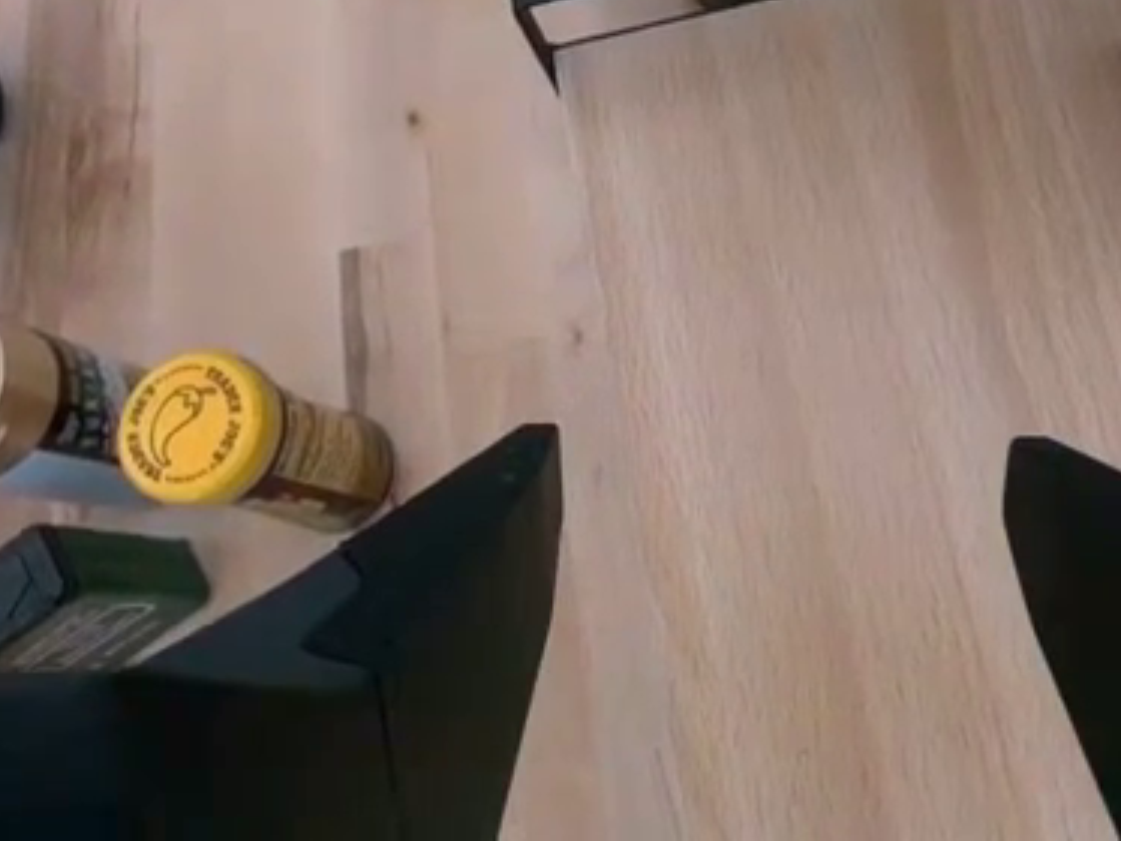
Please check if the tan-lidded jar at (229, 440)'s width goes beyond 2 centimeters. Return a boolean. true
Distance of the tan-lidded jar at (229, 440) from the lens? Depth: 29.8 centimeters.
